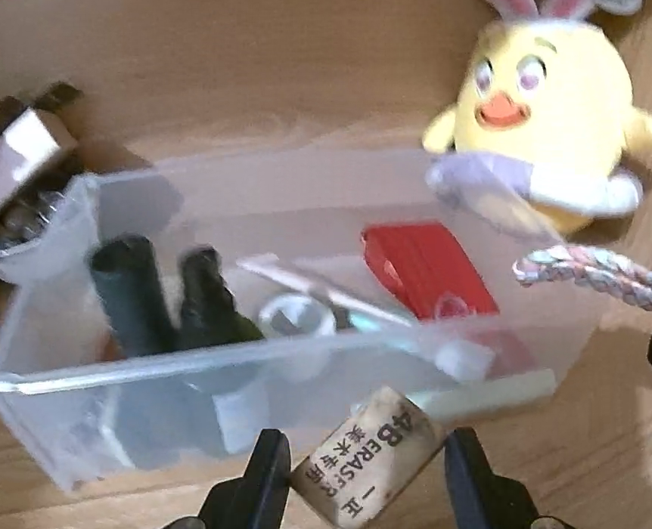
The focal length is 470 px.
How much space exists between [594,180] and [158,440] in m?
0.289

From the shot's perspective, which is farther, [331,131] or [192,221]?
[331,131]

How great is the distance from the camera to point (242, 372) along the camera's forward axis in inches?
5.94

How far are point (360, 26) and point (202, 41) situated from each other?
123mm

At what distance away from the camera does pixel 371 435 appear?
11.4 cm

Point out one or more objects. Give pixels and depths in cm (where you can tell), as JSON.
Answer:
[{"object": "beige eraser", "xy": [364, 467], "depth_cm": 10.8}, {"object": "red box", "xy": [427, 278], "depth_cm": 26.0}, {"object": "clear plastic bin", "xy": [30, 397]}, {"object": "bracelet", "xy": [603, 278]}]

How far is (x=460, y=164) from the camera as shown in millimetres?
300

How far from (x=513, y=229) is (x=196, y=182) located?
18.7cm

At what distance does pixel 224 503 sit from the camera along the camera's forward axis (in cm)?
8.7

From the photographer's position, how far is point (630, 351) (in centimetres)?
25.0

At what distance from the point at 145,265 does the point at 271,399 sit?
2.61 inches

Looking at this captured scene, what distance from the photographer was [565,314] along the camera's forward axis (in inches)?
6.67

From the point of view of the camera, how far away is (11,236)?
0.241 metres

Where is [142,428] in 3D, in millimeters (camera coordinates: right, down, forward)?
(-71, 60, 160)

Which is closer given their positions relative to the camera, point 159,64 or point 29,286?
point 29,286

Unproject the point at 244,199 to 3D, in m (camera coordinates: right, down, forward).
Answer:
(-0.050, -0.040, 0.282)

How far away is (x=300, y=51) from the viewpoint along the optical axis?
0.338 m
